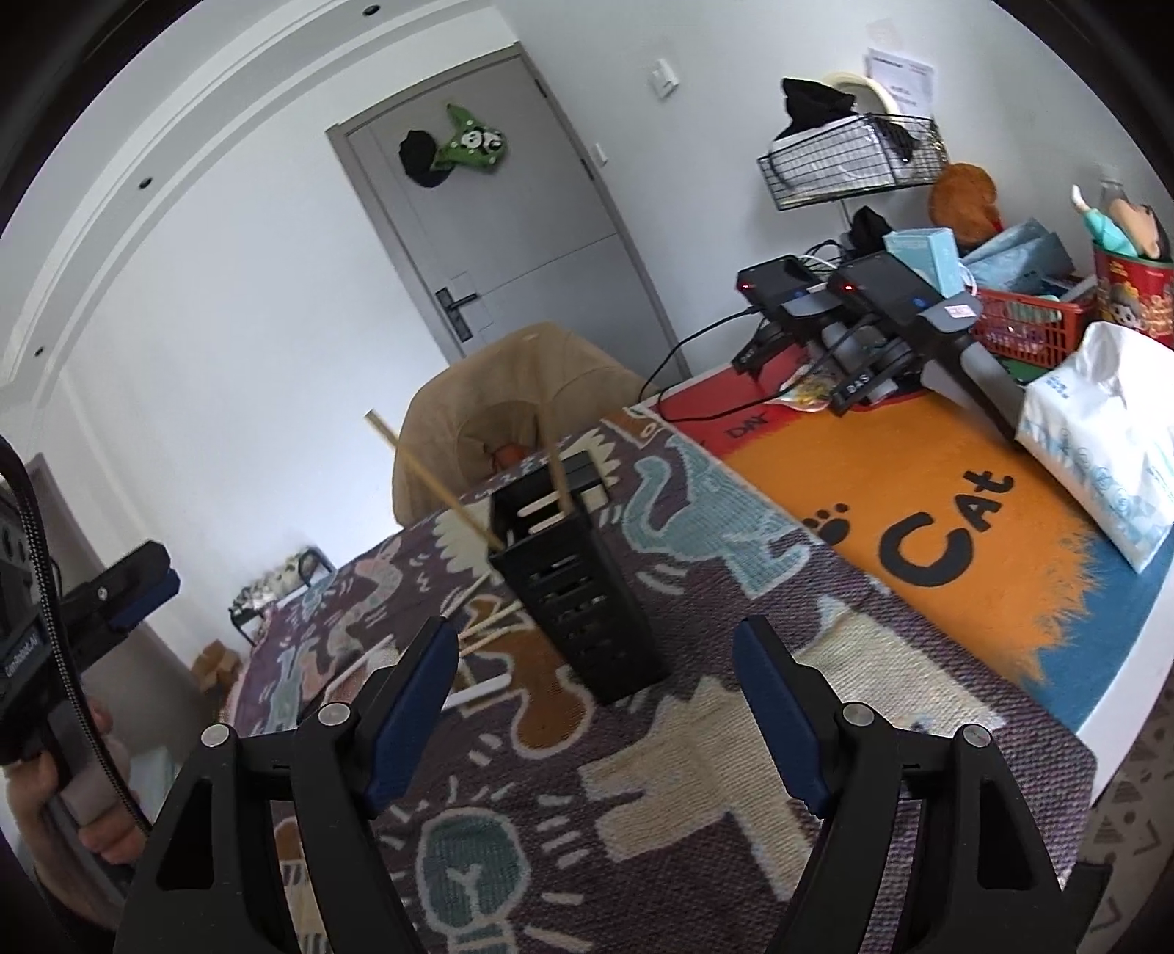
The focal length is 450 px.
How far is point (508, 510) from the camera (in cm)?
24.9
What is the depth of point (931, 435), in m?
0.304
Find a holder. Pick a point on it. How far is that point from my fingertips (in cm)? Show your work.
Where the fingertips would meet: at (598, 630), depth ≈ 12.9 cm
Holder: at (556, 564), depth ≈ 20.1 cm
Ahead = object depth - fingertip depth = 20.1 - 12.9 = 7.2 cm
Right of the fingertips ≈ -1.8 cm
Down from the fingertips ≈ -1.0 cm
Distance = √(ahead² + right² + down²) = √(7.2² + (-1.8)² + (-1.0)²) = 7.5 cm
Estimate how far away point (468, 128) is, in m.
1.208
